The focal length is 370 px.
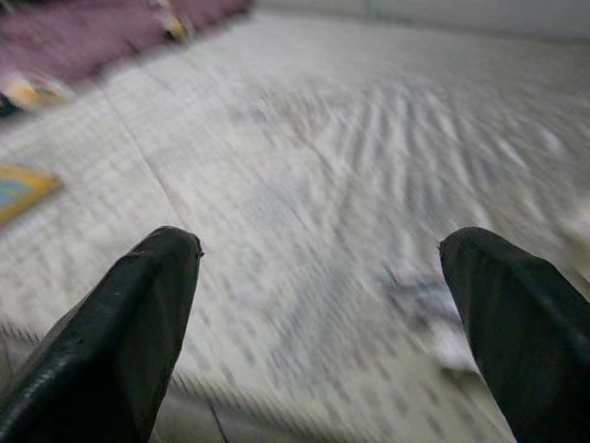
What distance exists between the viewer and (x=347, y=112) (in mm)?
562

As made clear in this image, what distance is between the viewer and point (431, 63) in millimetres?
838

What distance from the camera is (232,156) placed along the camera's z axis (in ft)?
1.42

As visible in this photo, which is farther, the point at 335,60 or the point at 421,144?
the point at 335,60

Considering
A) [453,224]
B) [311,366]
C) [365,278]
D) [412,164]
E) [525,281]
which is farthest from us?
[412,164]

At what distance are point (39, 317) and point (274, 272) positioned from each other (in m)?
0.16

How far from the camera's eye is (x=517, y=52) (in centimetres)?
100.0

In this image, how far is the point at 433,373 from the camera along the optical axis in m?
0.23

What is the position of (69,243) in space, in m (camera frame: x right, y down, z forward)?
(-0.184, 0.019, 0.306)

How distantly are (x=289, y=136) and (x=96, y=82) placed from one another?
327 millimetres

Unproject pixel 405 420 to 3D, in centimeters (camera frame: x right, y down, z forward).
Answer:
(6.3, 11.3, 21.3)

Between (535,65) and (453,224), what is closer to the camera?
(453,224)

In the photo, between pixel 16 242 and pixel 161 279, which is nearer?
pixel 161 279

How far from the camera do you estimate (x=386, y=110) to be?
58.1cm

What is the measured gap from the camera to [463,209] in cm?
38.5

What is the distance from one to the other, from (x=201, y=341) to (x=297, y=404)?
7.3 centimetres

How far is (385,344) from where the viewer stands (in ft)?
0.82

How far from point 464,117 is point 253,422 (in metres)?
0.55

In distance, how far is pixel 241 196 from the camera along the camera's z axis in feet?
1.22

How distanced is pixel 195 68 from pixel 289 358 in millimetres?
582

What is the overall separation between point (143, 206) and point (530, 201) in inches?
15.92

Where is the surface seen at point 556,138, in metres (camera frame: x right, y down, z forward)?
(0.388, -0.121, 0.555)

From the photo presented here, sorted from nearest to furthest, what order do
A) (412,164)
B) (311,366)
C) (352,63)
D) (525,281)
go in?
(525,281) < (311,366) < (412,164) < (352,63)
